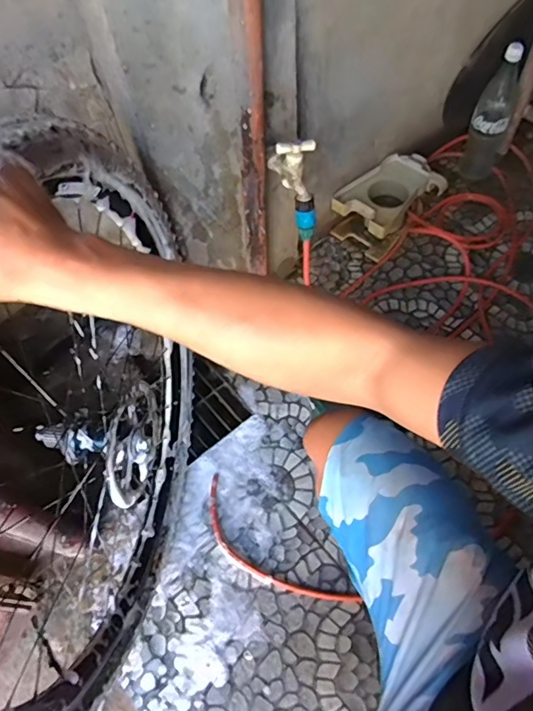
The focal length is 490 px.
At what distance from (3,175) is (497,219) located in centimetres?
122.3

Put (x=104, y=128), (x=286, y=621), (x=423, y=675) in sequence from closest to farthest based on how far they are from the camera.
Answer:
(x=423, y=675), (x=104, y=128), (x=286, y=621)

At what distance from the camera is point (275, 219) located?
3.332 ft

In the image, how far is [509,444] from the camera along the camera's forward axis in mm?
265

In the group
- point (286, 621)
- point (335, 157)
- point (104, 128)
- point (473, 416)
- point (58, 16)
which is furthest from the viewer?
point (335, 157)

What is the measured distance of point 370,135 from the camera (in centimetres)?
114.2

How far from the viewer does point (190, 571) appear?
86.3 cm

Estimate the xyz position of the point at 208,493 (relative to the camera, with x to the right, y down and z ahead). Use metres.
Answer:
(-0.113, 0.269, 0.938)

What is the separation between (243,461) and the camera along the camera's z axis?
3.184 ft

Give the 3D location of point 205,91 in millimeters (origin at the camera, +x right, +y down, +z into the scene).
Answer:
(-87, -380, 716)

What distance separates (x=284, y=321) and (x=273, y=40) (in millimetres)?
576

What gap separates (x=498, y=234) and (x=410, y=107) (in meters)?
0.373

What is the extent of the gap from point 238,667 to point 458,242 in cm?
100.4

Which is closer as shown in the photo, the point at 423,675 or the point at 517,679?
the point at 517,679

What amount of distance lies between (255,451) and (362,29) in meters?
0.820

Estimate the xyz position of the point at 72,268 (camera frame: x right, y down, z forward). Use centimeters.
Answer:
(-12.0, -5.4, 30.4)

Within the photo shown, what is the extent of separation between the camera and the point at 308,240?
33.87 inches

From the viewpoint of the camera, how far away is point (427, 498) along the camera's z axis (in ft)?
1.913

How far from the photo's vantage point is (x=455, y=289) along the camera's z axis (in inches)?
45.19

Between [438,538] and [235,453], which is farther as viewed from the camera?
[235,453]

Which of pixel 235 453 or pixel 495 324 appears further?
pixel 495 324

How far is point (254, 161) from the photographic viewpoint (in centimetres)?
76.7

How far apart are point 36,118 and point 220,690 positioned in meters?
0.826
